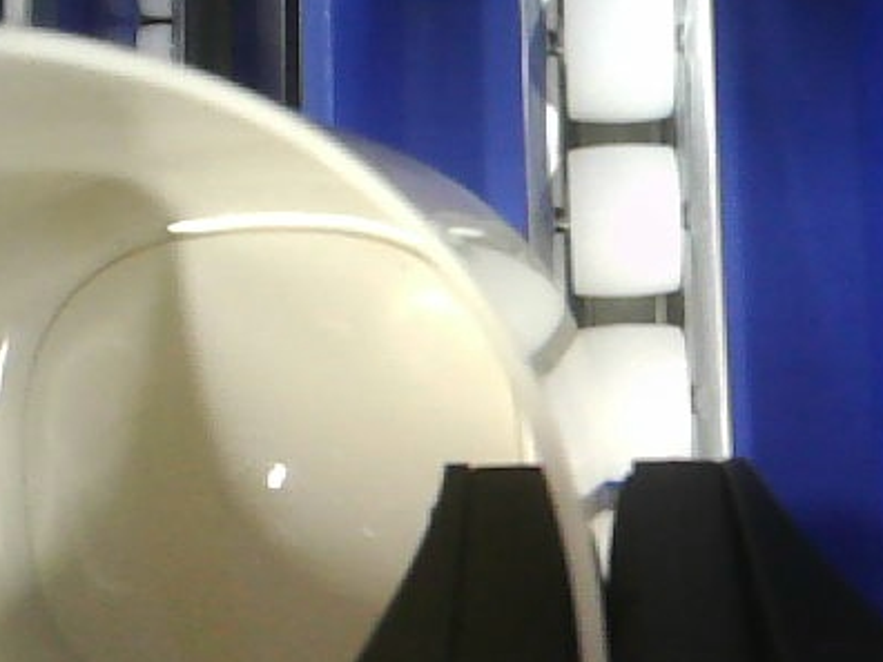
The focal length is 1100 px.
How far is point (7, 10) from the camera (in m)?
0.240
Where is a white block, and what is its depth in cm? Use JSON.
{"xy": [618, 12], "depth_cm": 22.4}
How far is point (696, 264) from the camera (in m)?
0.216
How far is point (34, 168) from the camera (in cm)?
14.9
